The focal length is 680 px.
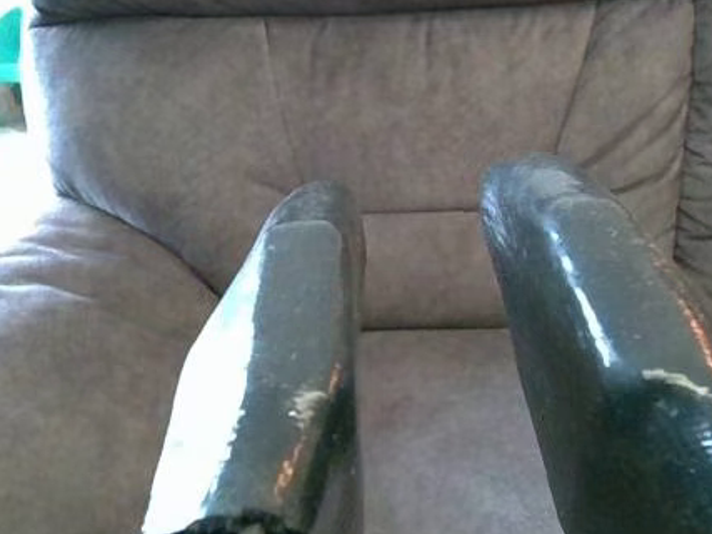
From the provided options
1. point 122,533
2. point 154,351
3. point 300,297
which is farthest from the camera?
point 154,351

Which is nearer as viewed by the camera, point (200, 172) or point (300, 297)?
point (300, 297)

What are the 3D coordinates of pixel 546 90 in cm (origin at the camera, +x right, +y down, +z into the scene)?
(17.8, -16.6, 61.8)

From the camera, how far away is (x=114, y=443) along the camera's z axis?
0.489 m

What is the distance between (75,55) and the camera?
646 millimetres

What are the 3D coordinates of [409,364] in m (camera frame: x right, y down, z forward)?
(0.048, 0.087, 0.616)

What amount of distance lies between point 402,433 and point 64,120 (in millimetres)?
441

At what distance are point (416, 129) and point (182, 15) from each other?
0.825ft

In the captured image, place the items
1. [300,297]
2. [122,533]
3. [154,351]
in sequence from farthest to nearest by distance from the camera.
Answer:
[154,351], [122,533], [300,297]

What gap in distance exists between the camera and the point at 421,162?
0.628 metres

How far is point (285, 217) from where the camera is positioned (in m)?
0.078

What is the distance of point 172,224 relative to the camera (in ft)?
2.130

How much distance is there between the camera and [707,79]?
2.041 ft

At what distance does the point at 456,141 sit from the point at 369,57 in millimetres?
113

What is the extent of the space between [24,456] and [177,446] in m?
0.437

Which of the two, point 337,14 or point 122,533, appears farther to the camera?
point 337,14

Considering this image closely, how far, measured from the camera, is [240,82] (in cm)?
62.6

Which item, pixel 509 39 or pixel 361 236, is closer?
pixel 361 236

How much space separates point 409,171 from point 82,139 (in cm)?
32.1

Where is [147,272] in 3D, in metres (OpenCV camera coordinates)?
(-0.196, 0.004, 0.631)

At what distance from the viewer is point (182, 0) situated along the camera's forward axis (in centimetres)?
62.1

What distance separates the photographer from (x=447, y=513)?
46.9cm

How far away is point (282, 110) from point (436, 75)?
5.83 inches
